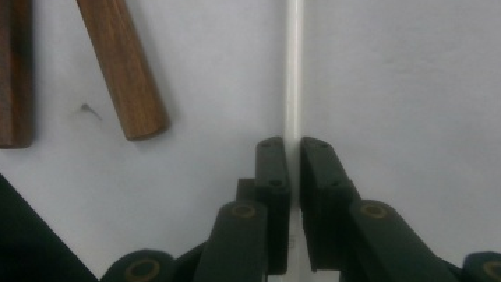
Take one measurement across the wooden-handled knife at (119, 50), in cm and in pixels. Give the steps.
Physical size: about 1.5 cm
Opposite edges: (97, 59), (139, 44)
Size in pixels = sqrt((139 - 97)^2 + (59 - 44)^2) = 45 px
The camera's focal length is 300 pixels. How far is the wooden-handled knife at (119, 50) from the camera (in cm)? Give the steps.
Depth = focal length * physical size / size in pixels = 300 * 1.5 / 45 = 10.0 cm
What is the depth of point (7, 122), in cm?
10.8
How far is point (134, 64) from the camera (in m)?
0.10
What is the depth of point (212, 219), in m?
0.12
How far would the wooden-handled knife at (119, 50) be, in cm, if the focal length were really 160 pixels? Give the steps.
Depth = focal length * physical size / size in pixels = 160 * 1.5 / 45 = 5.3 cm
